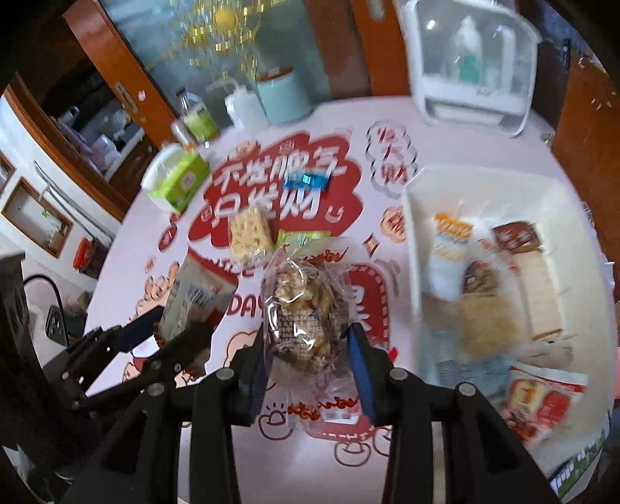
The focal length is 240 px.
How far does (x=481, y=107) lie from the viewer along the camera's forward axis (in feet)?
0.926

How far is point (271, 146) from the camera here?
0.470 metres

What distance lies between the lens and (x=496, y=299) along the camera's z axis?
180 millimetres

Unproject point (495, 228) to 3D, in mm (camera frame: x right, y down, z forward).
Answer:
(248, -52, 245)

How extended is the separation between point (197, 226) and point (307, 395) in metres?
0.401

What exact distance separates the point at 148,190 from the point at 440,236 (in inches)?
21.41

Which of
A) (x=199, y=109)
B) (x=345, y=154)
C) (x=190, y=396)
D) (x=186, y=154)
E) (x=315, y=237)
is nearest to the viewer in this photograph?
(x=190, y=396)

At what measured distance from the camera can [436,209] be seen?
267 millimetres

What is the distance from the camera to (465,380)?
0.548 feet

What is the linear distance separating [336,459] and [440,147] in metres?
0.498

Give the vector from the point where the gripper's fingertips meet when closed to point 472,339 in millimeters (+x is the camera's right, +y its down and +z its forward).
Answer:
(147, 29, 43)

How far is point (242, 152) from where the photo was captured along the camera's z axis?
19.50 inches

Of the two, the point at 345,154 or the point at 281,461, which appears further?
the point at 345,154

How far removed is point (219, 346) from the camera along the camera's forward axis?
28.9 cm

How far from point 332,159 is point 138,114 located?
756 mm

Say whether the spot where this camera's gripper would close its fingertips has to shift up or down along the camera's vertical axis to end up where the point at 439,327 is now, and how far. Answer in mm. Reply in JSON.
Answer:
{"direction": "down", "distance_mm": 21}

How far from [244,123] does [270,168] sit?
0.685 ft

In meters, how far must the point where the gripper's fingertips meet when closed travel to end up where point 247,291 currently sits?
0.206

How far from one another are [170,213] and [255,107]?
324 mm

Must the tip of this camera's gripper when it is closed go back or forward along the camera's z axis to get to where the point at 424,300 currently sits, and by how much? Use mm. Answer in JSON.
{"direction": "forward", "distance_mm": 84}

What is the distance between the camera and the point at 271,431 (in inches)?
8.78

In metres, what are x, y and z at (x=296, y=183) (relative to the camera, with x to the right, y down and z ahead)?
(-0.023, -0.136, 0.372)

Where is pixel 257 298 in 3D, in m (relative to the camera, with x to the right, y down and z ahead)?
(-0.070, 0.042, 0.307)

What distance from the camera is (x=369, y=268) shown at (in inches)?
11.16

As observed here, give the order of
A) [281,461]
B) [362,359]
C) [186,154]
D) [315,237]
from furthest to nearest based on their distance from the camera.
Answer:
1. [186,154]
2. [315,237]
3. [281,461]
4. [362,359]

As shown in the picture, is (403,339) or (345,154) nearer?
(403,339)
